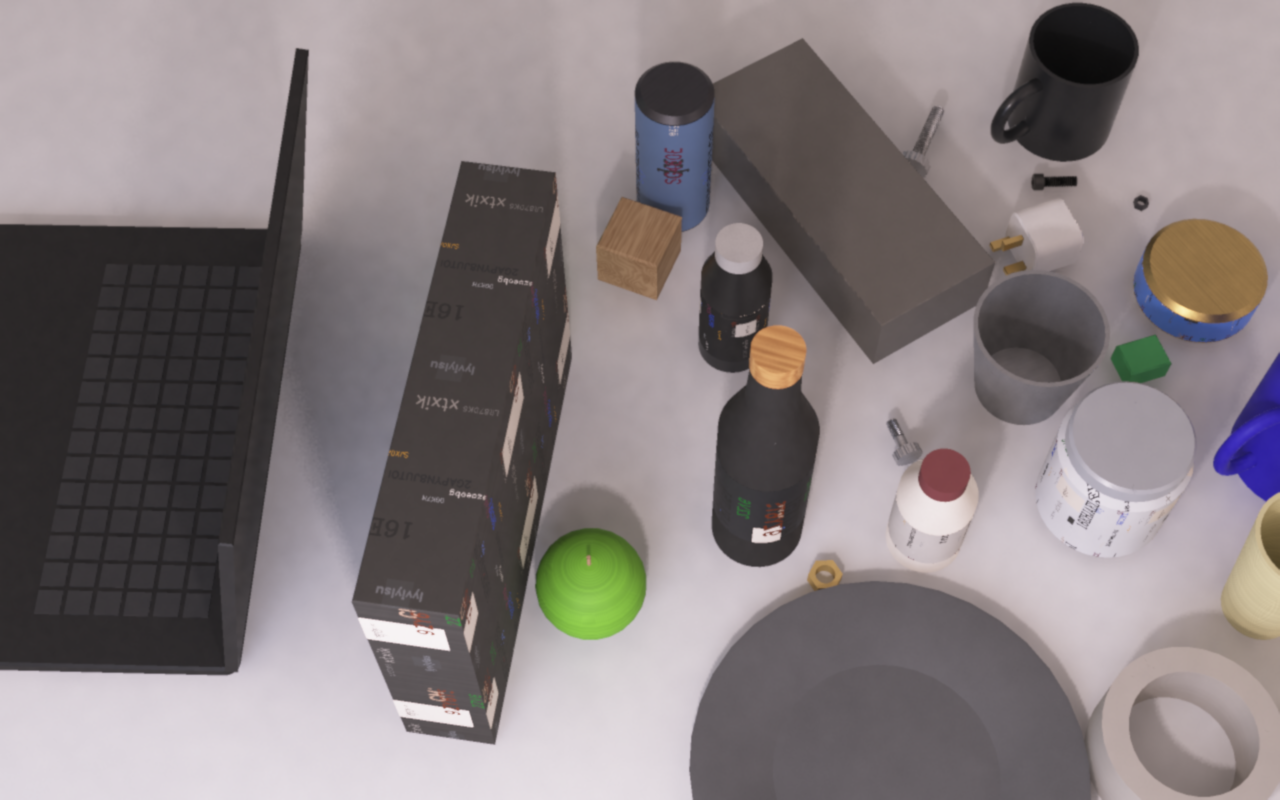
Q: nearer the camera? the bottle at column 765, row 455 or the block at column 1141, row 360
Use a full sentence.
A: In the depth comparison of the bottle at column 765, row 455 and the block at column 1141, row 360, the closer one is the bottle.
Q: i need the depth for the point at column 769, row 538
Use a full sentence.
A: Along the camera's viewing axis, the point at column 769, row 538 is 1076 millimetres out.
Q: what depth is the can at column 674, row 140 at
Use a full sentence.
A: The camera sees the can at column 674, row 140 at a depth of 1139 millimetres.
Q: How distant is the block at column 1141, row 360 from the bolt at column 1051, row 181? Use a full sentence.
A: The distance of the bolt at column 1051, row 181 from the block at column 1141, row 360 is about 162 millimetres.
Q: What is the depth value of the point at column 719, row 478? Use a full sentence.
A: Looking through the camera, the point at column 719, row 478 is about 1042 millimetres away.
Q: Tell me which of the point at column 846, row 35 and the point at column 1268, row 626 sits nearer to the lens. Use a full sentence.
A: Of the point at column 846, row 35 and the point at column 1268, row 626, the shallower in depth is the point at column 1268, row 626.
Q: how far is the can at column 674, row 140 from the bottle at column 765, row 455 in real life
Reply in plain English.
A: Straight-line distance, the bottle at column 765, row 455 to the can at column 674, row 140: 260 millimetres.
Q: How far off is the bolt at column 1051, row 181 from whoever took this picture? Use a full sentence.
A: The bolt at column 1051, row 181 lies at roughly 1248 millimetres from the camera.
